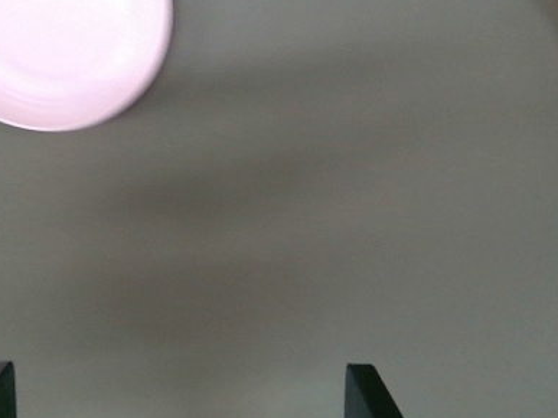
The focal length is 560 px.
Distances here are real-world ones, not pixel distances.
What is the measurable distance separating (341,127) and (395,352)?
0.789 ft

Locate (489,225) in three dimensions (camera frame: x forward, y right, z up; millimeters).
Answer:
(537, 191, -14)

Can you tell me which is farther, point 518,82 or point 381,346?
point 381,346

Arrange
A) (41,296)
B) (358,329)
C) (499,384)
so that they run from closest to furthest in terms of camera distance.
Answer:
(41,296) < (358,329) < (499,384)

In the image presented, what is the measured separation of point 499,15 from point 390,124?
0.122 meters

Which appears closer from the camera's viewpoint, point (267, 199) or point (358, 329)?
point (267, 199)

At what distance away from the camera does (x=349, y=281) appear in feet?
1.785

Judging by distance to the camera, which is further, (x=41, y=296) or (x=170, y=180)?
(x=41, y=296)

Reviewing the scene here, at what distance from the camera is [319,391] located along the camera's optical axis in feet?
1.940

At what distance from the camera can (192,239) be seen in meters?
0.511

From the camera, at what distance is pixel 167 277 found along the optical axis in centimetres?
52.5

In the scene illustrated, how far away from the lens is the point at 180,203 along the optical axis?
0.495 meters

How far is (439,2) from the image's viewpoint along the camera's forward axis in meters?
0.449

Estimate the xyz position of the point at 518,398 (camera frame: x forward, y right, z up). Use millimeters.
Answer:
(616, 243, -193)

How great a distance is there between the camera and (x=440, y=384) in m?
0.600

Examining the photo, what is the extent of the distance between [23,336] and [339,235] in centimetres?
32.1

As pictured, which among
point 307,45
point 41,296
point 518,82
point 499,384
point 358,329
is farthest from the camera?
point 499,384

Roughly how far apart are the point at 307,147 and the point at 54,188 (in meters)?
0.226

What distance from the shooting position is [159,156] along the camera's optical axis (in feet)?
1.557

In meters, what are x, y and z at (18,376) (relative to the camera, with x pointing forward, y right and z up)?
(0.550, -0.263, -0.170)

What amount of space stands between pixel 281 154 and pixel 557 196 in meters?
0.254

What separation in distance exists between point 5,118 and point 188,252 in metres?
0.199

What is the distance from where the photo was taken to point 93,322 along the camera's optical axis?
1.759 feet
